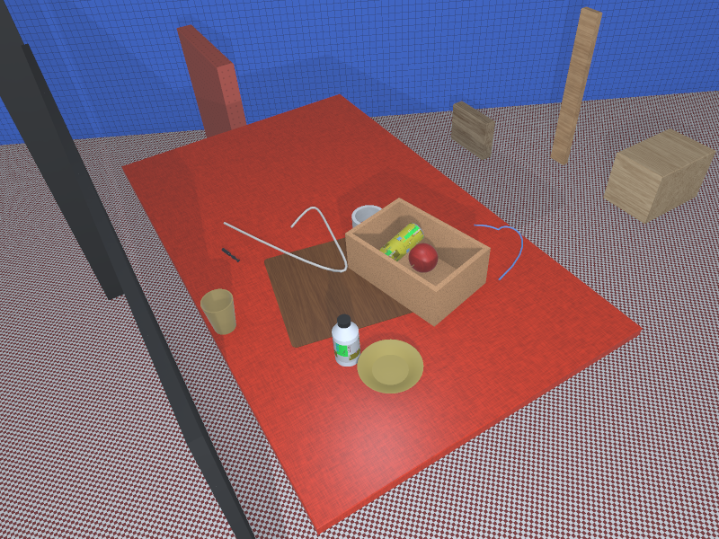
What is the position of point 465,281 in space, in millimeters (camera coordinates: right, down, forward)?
(252, 29, 1359)

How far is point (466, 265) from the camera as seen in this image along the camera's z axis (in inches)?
52.39

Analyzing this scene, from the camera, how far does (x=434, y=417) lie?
118.6 centimetres

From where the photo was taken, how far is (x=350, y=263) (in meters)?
1.502

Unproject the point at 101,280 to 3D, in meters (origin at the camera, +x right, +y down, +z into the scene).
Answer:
(-1.160, 0.050, 2.557)

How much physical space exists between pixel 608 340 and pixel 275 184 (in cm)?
107.3

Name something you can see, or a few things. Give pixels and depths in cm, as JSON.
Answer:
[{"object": "bottle", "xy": [346, 341], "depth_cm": 122.9}, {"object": "cup", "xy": [224, 317], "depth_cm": 133.0}, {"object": "plate", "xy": [390, 366], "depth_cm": 128.1}]

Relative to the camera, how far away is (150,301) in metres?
2.625

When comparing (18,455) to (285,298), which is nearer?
(285,298)

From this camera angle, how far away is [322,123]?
81.73 inches

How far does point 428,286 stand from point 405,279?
71 millimetres

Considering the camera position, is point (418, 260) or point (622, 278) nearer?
point (418, 260)

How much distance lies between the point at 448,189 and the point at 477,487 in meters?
1.000

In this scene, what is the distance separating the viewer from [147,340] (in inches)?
31.32

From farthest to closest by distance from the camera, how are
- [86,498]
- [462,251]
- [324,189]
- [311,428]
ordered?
[86,498], [324,189], [462,251], [311,428]

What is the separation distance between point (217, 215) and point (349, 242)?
1.629ft

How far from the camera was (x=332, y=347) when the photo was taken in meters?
1.333

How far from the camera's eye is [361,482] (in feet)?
3.586
